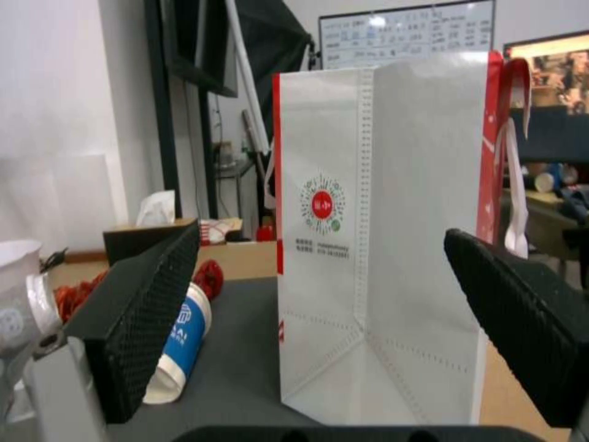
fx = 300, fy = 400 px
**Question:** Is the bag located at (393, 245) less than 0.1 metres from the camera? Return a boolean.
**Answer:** false

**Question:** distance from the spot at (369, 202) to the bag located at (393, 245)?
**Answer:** Roughly 0.035 metres in a straight line.

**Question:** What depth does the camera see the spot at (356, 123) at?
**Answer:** 0.257 metres, roughly.

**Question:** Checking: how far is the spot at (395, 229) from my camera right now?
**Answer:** I'd estimate 0.248 metres.

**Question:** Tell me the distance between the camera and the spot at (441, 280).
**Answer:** 0.228 metres or so.

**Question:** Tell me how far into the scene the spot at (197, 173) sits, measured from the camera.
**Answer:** Its depth is about 1.314 metres.

